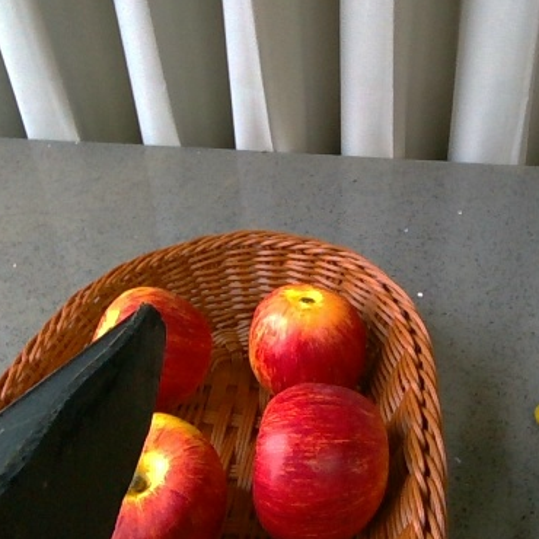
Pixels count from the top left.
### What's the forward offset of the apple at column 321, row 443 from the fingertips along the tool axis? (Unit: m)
Depth-wise, along the approach, the apple at column 321, row 443 lies in front of the fingers by 0.093 m.

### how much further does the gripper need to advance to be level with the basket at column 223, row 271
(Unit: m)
The basket at column 223, row 271 lies ahead of the gripper tips, along the gripper axis, by 0.270 m.

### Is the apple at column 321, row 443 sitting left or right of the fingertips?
For alignment with the apple at column 321, row 443, the direction of travel is left.

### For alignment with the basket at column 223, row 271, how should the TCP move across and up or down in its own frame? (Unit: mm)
The sideways and vertical offset from the gripper's axis to the basket at column 223, row 271 is 96 mm to the left and 189 mm down.

